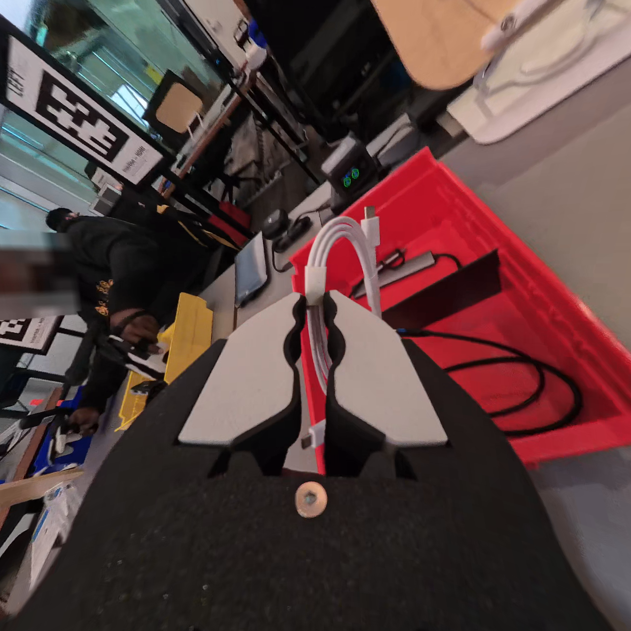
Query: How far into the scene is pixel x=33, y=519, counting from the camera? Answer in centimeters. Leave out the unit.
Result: 119.3
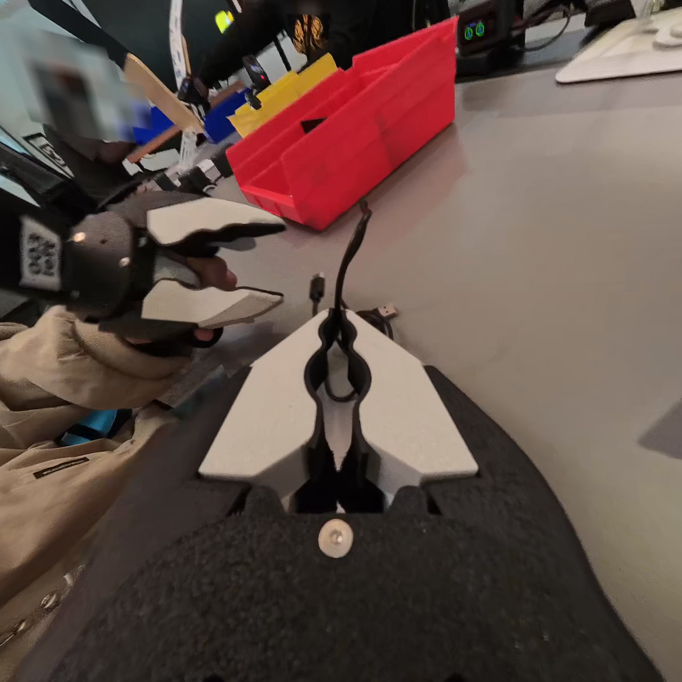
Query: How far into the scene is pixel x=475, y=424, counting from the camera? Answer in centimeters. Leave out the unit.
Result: 7.5
